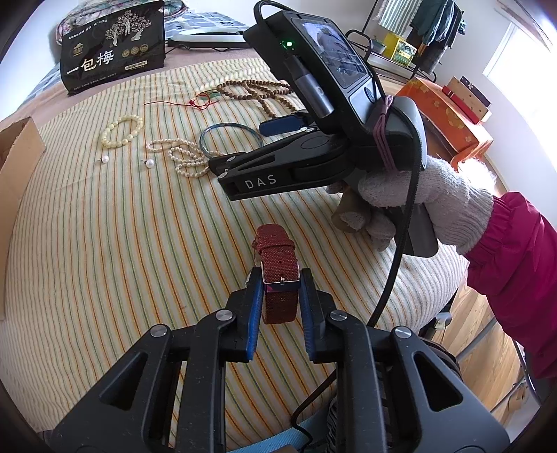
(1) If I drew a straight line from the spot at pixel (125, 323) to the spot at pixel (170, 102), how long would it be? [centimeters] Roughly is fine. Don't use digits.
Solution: Twenty-six centimetres.
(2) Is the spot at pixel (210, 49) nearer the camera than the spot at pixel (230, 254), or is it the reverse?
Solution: The spot at pixel (230, 254).
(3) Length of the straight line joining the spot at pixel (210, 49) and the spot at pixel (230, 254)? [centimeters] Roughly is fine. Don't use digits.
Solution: Forty-nine centimetres.
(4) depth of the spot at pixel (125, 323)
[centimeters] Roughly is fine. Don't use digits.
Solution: Eleven centimetres.
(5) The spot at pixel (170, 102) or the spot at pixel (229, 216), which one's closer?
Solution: The spot at pixel (229, 216).
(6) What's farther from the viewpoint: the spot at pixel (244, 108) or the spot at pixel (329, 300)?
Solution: The spot at pixel (244, 108).
